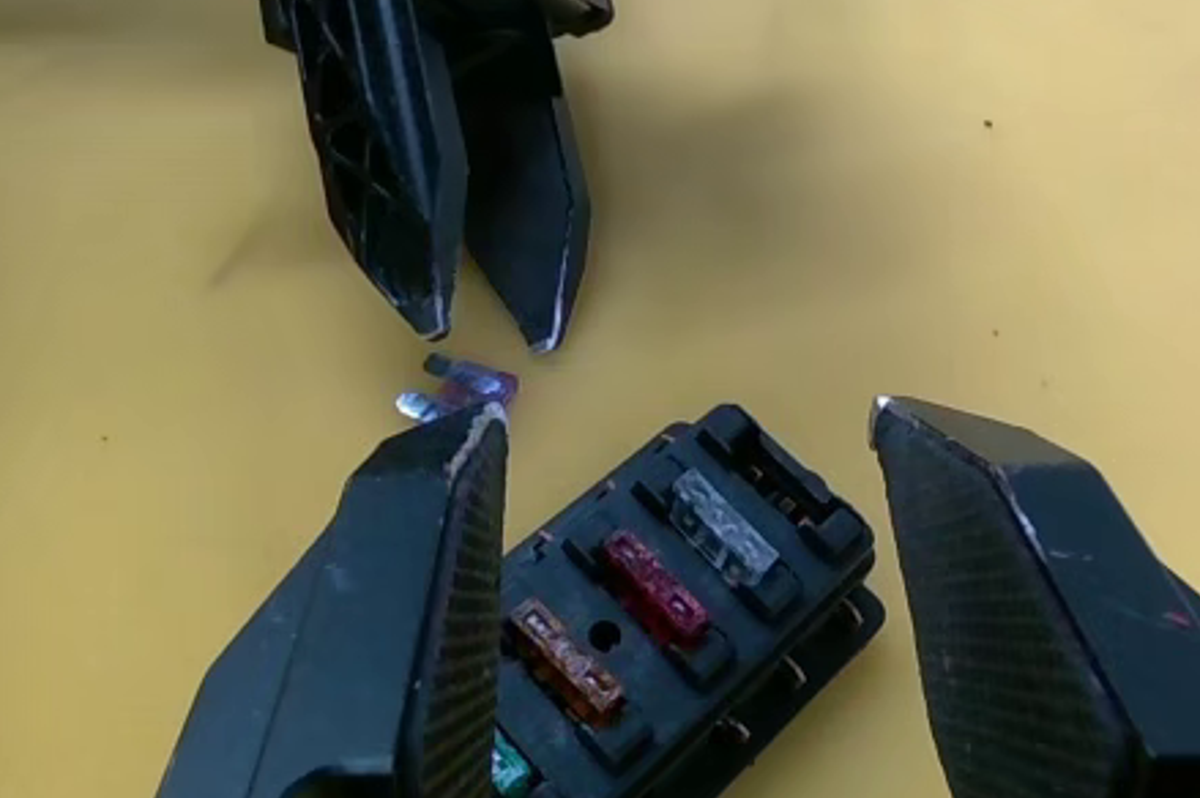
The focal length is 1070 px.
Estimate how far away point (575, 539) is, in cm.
17.5
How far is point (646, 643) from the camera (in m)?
0.17
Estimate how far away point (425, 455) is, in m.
0.08
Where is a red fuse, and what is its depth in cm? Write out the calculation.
Pixel: (657, 597)
Endpoints: (605, 543), (696, 641)
Span in the image = √((696 − 605)² + (641 − 543)²) = 134 px
Real span ≈ 2.1 cm
Depth = focal length × real span ÷ span in the image = 1070 × 2.1 ÷ 134 = 16.8 cm
